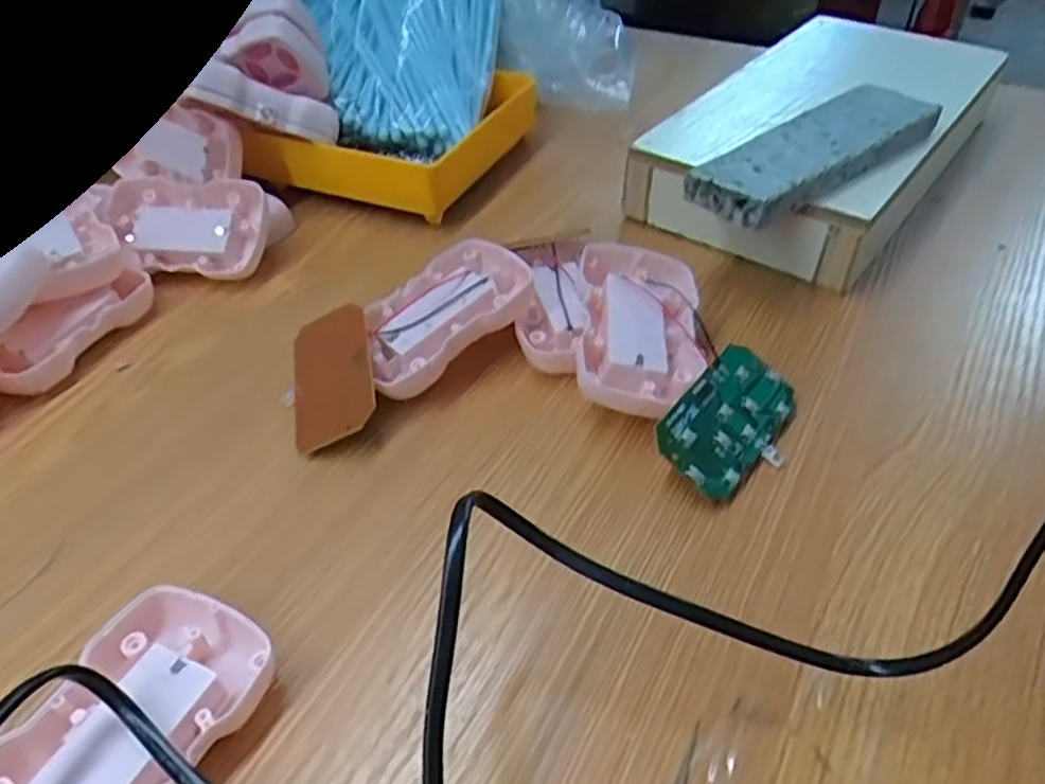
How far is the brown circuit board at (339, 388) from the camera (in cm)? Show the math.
Edges: (331, 310), (338, 441)
True size ≈ 5.7 cm
Size in pixels = √((338 - 331)² + (441 - 310)²) = 131 px
Focal length ≈ 760 px
Distance from the camera = focal length × true size / size in pixels = 760 × 5.7 / 131 = 33.1 cm
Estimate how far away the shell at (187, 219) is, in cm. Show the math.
Edges: (101, 217), (268, 221)
True size ≈ 9.0 cm
Size in pixels = √((268 - 101)² + (221 - 217)²) = 167 px
Distance from the camera = focal length × true size / size in pixels = 760 × 9.0 / 167 = 41.0 cm
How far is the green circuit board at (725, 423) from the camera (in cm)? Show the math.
Edges: (779, 374), (686, 478)
True size ≈ 5.6 cm
Size in pixels = √((779 - 686)² + (478 - 374)²) = 140 px
Distance from the camera = focal length × true size / size in pixels = 760 × 5.6 / 140 = 30.4 cm
